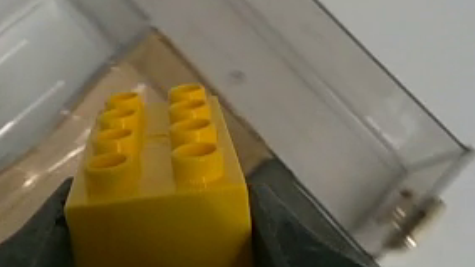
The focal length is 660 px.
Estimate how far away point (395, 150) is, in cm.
38.5
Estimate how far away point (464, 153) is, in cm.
32.5
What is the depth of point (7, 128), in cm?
36.0
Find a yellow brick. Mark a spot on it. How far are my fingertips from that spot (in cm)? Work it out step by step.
Where the fingertips would meet: pixel (163, 197), depth: about 14.9 cm
Yellow brick: pixel (158, 205), depth: about 11.0 cm
Ahead = object depth - fingertip depth = 11.0 - 14.9 = -3.9 cm
Right of the fingertips: about 0.0 cm
Down from the fingertips: about -0.5 cm
Total distance = sqrt(ahead^2 + right^2 + down^2) = sqrt((-3.9)^2 + 0.0^2 + (-0.5)^2) = 3.9 cm
